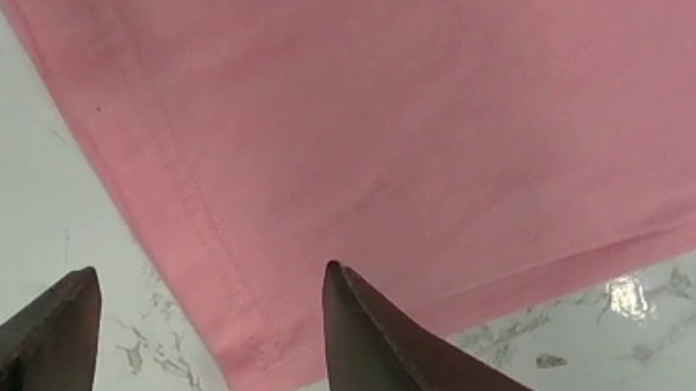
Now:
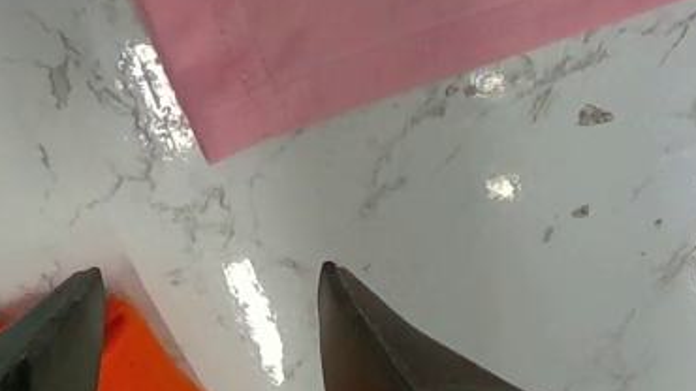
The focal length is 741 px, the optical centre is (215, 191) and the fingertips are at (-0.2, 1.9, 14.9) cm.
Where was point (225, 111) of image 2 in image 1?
[254, 374]
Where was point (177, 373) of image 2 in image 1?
out of view
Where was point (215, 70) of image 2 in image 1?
[242, 351]
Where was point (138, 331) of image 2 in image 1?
out of view
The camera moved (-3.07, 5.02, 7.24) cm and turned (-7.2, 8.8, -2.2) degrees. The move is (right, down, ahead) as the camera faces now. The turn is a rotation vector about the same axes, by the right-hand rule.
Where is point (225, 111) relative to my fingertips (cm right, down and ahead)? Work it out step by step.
In image 1: (254, 374)
Lens distortion: small
With the camera's turn undone = (254, 374) rotated by (7.2, -8.8, 2.2) degrees = (135, 277)
Shift in y = 277 - 111 = 166 px
Pixels from centre = 277 - 191 = 86 px
Depth = (focal length * move down - pixels from centre * move ahead) / shift = (741 * 5.02 - 86 * 7.24) / 166 = (3719.82 - 622.64) / 166 = 3097.18 / 166 = 18.7 cm
Right of the camera = (x - centre x) * depth / focal length = (225 - 215) * 18.7 / 741 = 0.3 cm
Down from the camera = (y - centre y) * depth / focal length = (111 - 191) * 18.7 / 741 = -2.0 cm
From the fingertips = (right, down, depth) - fingertips = (0.3, -2.0, 18.7) - (-0.2, 1.9, 14.9) = (0.5, -3.9, 3.8) cm
Would closing now pinch that exact spot? no
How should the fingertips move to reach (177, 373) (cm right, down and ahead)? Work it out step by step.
In image 1: out of view, so can't triangulate
Estimated depth: about 23.3 cm
Right of the camera = (x - centre x) * depth / focal length = (177 - 215) * 23.3 / 741 = -1.2 cm
Down from the camera = (y - centre y) * depth / focal length = (373 - 191) * 23.3 / 741 = 5.7 cm
From the fingertips = (right, down, depth) - fingertips = (-1.2, 5.7, 23.3) - (-0.2, 1.9, 14.9) = (-1.0, 3.8, 8.4) cm
Would closing now pinch that exact spot? no
